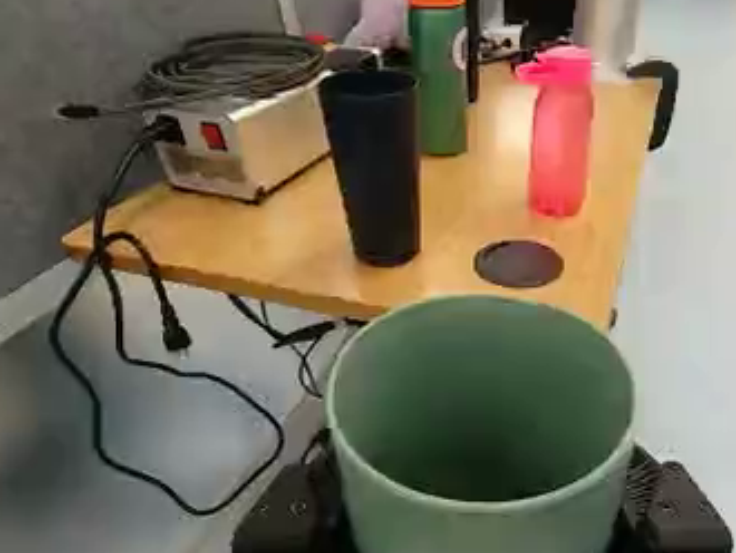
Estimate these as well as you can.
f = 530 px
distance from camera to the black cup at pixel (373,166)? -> 49.7 cm.
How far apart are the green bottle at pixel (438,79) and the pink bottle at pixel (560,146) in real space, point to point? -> 22.2 cm.
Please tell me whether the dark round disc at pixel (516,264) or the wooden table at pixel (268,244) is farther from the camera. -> The wooden table.
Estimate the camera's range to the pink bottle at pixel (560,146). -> 57.5 cm.
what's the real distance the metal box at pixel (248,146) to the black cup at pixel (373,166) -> 23.2 cm.
